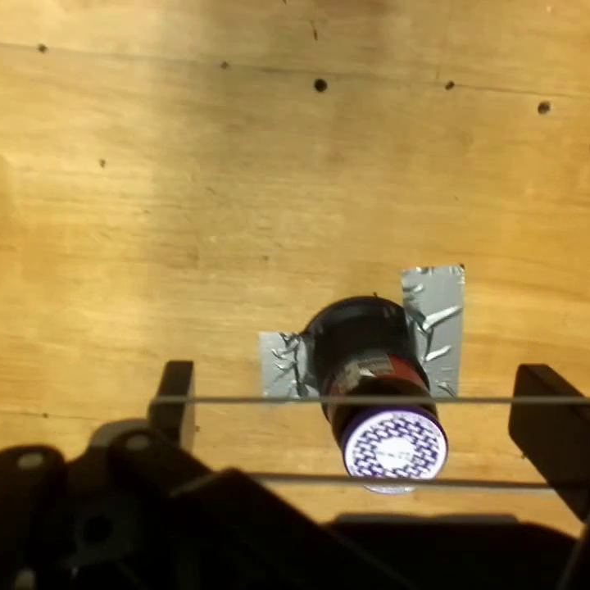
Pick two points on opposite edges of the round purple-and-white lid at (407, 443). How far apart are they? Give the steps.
Real span ≈ 6.4 cm
Edges: (344, 442), (447, 444)
Span in the image = √((447 - 344)² + (444 - 442)²) = 103 px
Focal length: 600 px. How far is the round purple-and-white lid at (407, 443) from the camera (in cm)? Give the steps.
Distance from the camera = focal length × real span / span in the image = 600 × 6.4 / 103 = 37.3 cm
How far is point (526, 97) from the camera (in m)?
0.423
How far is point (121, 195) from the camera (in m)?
0.455
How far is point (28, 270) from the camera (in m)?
0.478
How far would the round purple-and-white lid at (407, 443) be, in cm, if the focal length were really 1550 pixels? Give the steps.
Distance from the camera = focal length × real span / span in the image = 1550 × 6.4 / 103 = 96.3 cm
